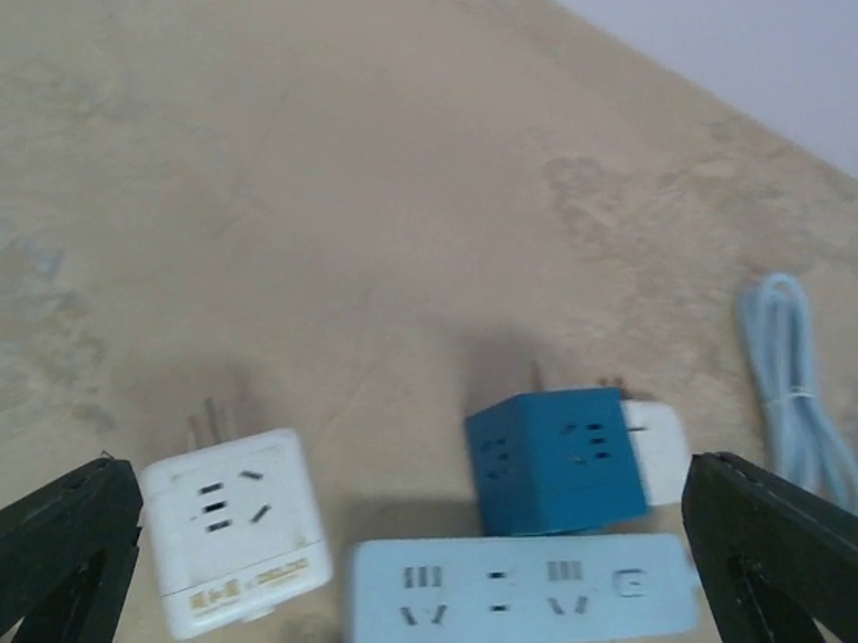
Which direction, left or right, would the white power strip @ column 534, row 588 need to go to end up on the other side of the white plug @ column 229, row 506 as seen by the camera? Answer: Left
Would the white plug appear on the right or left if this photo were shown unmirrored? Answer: Left
